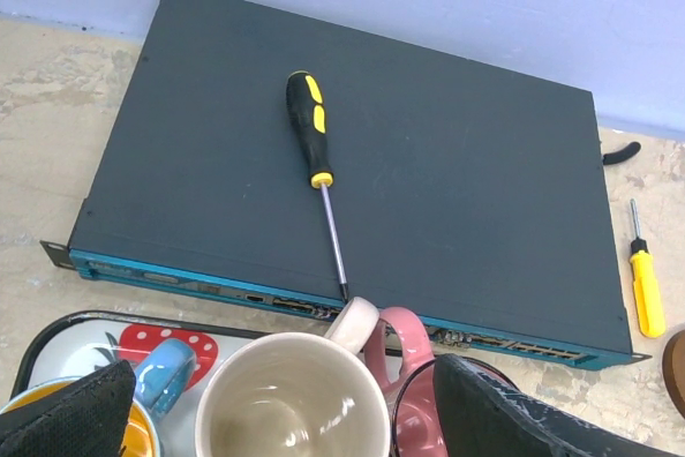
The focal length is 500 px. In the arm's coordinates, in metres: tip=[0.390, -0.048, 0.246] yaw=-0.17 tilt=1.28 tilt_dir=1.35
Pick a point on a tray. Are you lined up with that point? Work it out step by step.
Tray: at (90, 339)
Spot straight below the gripper: (239, 452)
Gap right in the picture ≈ -0.111 m
Gap up in the picture ≈ 0.074 m
Picture right, in the arm's axes = (cos(yaw), sin(yaw)) = (cos(-0.17), sin(-0.17)) = (0.986, -0.169)
Picture up, in the arm's axes = (-sin(yaw), cos(yaw)) = (0.169, 0.986)
Move = gap right × picture right + gap up × picture up = -0.111 × (0.986, -0.169) + 0.074 × (0.169, 0.986) = (-0.097, 0.092) m
New position = tip + move = (0.390, -0.048) + (-0.097, 0.092) = (0.293, 0.044) m
Distance to move = √((-0.097)² + 0.092²) = 0.134 m
Lined up (within 0.02 m)? 0.134 ≥ 0.02, so no
